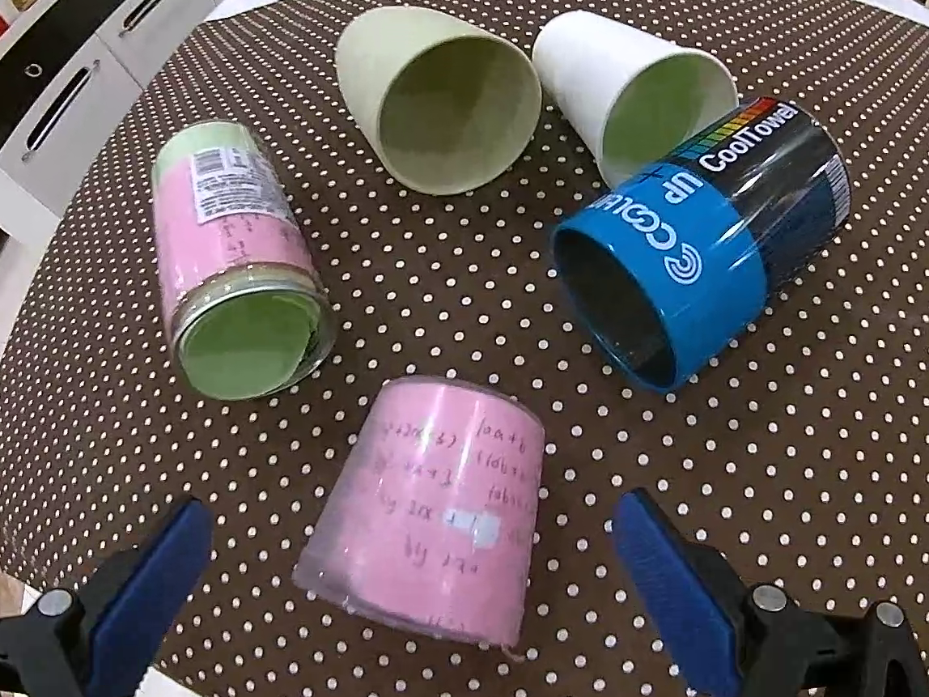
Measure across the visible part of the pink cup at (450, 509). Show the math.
Physical size ≈ 5.9 cm
Edges: (336, 481), (535, 530)
Size in pixels = √((535 - 336)² + (530 - 481)²) = 205 px
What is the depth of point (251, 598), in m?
0.19
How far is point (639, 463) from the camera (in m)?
0.17
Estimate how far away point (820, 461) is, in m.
0.14
